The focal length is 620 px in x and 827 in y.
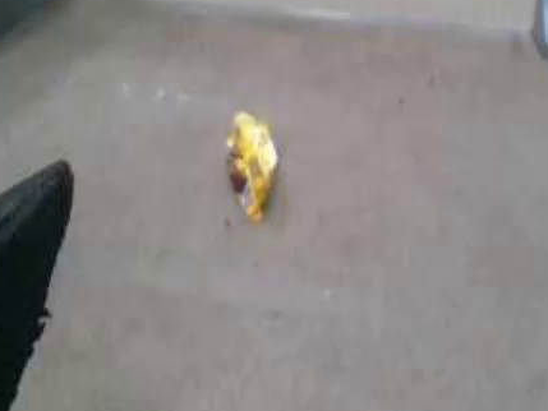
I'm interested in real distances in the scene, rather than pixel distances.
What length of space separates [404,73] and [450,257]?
510 mm

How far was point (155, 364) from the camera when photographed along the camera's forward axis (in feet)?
2.200

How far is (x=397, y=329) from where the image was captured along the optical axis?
2.282 feet

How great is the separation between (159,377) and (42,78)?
0.789 m

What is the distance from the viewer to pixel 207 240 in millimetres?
840

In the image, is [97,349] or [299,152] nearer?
[97,349]

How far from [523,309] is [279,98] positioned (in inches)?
23.24

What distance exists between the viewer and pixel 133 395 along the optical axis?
0.636 m

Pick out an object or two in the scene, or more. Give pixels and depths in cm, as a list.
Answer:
- yellow wrapper (253, 165): 93.3 cm

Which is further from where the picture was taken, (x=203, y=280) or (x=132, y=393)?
(x=203, y=280)

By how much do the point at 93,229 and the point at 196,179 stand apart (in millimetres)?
169

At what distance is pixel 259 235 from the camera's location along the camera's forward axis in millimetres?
847

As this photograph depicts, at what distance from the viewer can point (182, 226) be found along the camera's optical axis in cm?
86.9

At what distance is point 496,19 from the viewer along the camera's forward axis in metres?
1.443

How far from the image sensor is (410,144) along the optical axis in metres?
1.021

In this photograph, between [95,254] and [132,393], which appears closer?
[132,393]

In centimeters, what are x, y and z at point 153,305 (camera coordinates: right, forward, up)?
(-14.0, 74.1, -8.8)

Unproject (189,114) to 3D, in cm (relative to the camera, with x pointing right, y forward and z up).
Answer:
(-15.2, 113.9, 12.4)
